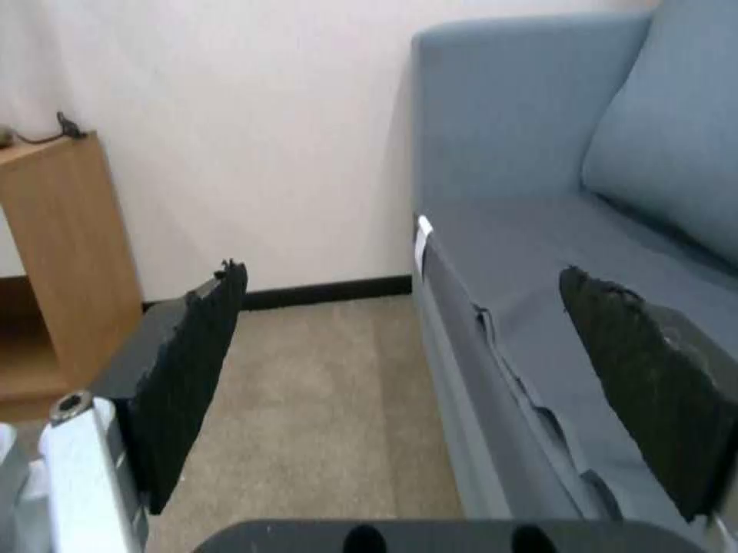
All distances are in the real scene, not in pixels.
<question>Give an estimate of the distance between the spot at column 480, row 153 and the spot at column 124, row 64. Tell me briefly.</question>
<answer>I'd say 89.8 cm.</answer>
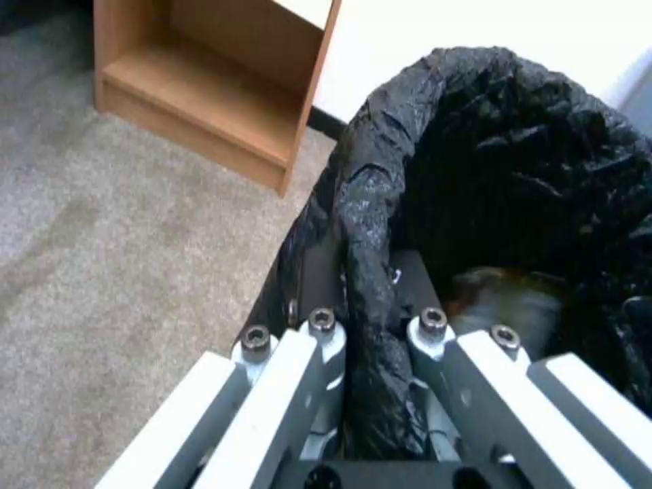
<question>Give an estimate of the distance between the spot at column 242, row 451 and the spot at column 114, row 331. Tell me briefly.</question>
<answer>I'd say 44.5 cm.</answer>
